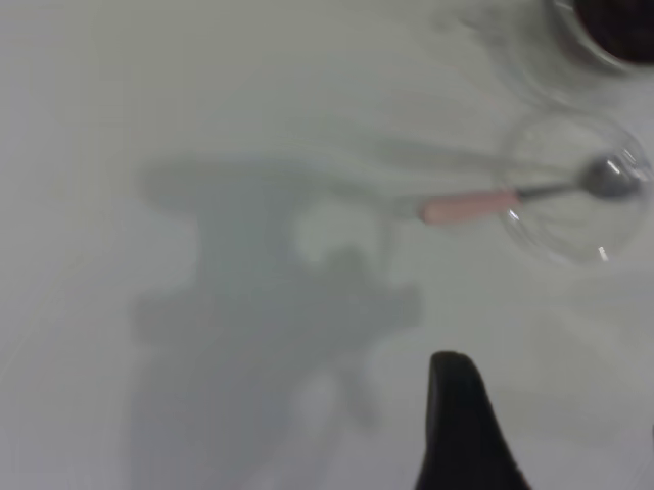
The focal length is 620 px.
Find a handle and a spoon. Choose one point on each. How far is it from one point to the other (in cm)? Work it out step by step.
Handle: at (468, 206), depth ≈ 34.8 cm
Spoon: at (607, 179), depth ≈ 36.4 cm
Offset in the image plane ≈ 8.5 cm
Depth offset = 36.4 - 34.8 = 1.6 cm
Total distance = √(offset in the image plane² + depth offset²) = √(8.5² + 1.6²) = 8.6 cm
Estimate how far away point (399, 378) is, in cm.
35.6
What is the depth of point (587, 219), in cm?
36.4
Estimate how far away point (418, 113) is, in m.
0.354
